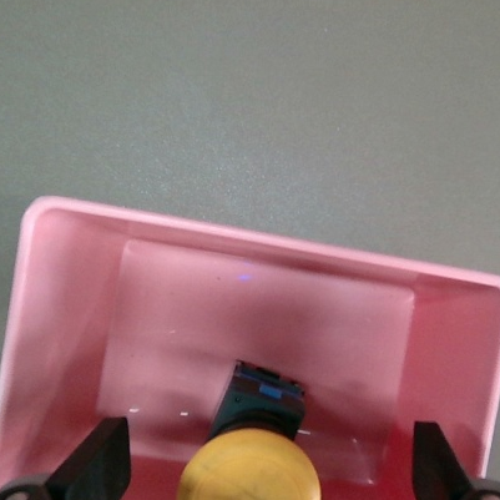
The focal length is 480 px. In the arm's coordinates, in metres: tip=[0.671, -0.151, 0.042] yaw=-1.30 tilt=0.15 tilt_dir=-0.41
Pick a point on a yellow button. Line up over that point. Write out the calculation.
Yellow button: at (248, 494)
Where the gripper would land: (275, 433)
Gap right in the image ~ -0.009 m
Gap up in the image ~ -0.003 m
Image right, in the arm's axes = (cos(yaw), sin(yaw)) = (cos(-1.30), sin(-1.30)) = (0.267, -0.964)
Image up, in the arm's axes = (-sin(yaw), cos(yaw)) = (0.964, 0.267)
Move = gap right * image right + gap up * image up = -0.009 * (0.267, -0.964) + (-0.003) * (0.964, 0.267) = (-0.005, 0.008) m
New position = tip + move = (0.671, -0.151) + (-0.005, 0.008) = (0.666, -0.143) m
Distance to move = sqrt((-0.005)**2 + 0.008**2) = 0.009 m
Lined up before moving (within 0.02 m)? 0.009 < 0.02, so yes
